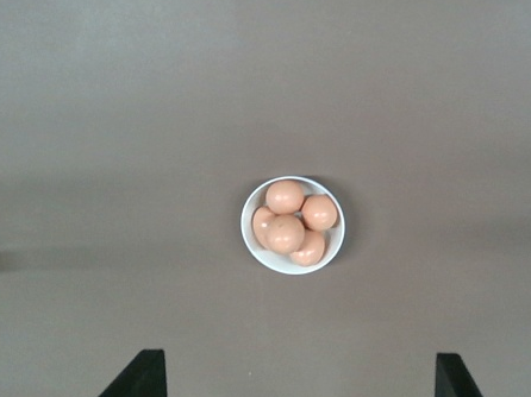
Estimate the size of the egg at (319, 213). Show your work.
True span ≈ 4.0 cm
Edge pixels: (319, 195), (319, 231)
Apparent span = 231 − 195 = 36 px
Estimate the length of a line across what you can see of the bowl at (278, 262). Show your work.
True span ≈ 12.0 cm
Edge pixels: (241, 225), (344, 225)
Apparent span = 344 − 241 = 103 px
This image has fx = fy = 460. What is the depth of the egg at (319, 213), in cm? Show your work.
Depth = focal length × true span / apparent span = 460 × 4.0 / 36 = 51.1 cm
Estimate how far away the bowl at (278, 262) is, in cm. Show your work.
Depth = focal length × true span / apparent span = 460 × 12.0 / 103 = 53.6 cm
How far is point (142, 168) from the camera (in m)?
0.568
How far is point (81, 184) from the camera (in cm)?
57.8
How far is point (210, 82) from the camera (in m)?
0.533
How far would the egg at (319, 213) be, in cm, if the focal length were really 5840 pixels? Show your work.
Depth = focal length × true span / apparent span = 5840 × 4.0 / 36 = 648.9 cm
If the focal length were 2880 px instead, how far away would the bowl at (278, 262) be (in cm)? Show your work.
Depth = focal length × true span / apparent span = 2880 × 12.0 / 103 = 335.5 cm
